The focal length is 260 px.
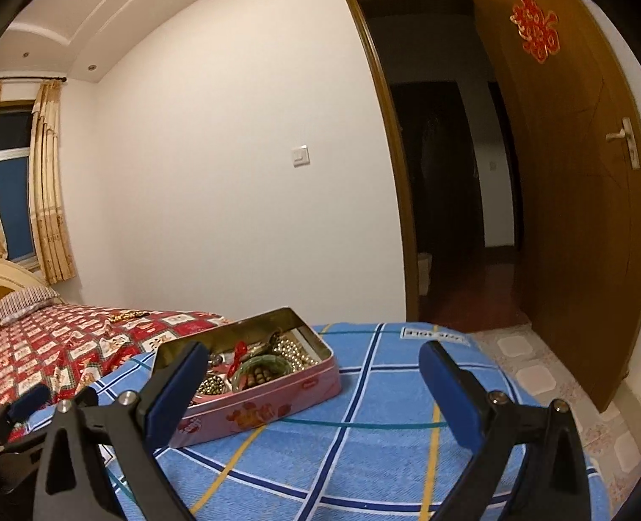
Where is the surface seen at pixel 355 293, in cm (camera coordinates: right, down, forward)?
(18.4, 17.4, 134.6)

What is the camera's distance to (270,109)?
1200 millimetres

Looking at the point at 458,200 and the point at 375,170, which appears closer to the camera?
the point at 375,170

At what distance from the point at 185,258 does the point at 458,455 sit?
1.726m

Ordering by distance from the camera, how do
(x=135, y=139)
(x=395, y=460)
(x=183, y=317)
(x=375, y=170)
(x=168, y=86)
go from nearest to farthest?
(x=395, y=460) < (x=183, y=317) < (x=375, y=170) < (x=168, y=86) < (x=135, y=139)

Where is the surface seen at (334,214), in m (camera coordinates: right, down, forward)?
(0.070, -0.225, 1.268)

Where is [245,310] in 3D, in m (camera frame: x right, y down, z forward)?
(-0.458, 0.307, 1.525)

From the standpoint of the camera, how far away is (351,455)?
16.1 centimetres

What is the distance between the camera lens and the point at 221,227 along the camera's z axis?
1423mm

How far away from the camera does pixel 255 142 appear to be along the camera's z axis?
1.263 metres

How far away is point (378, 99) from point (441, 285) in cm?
160.9

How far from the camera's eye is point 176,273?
158.9 cm

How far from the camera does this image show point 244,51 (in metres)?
1.123

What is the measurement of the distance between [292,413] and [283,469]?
6.7 centimetres

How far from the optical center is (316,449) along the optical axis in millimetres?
173

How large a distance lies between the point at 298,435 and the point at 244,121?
4.781ft

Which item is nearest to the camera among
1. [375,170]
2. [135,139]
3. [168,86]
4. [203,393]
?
[203,393]

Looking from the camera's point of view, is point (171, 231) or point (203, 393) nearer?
point (203, 393)

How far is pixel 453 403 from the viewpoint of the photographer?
0.235ft

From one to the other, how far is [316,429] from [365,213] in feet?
3.690

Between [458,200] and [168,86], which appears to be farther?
[458,200]

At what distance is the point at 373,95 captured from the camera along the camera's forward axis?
3.505 ft

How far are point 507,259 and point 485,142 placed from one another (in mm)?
1368
